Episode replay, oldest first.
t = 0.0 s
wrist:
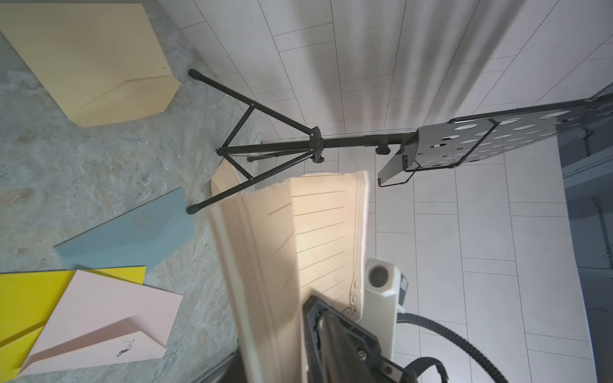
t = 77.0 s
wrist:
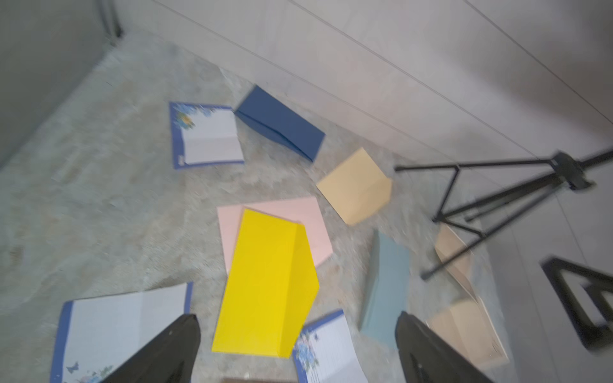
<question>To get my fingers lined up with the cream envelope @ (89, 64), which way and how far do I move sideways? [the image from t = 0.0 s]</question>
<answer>left by 29.4 cm</answer>
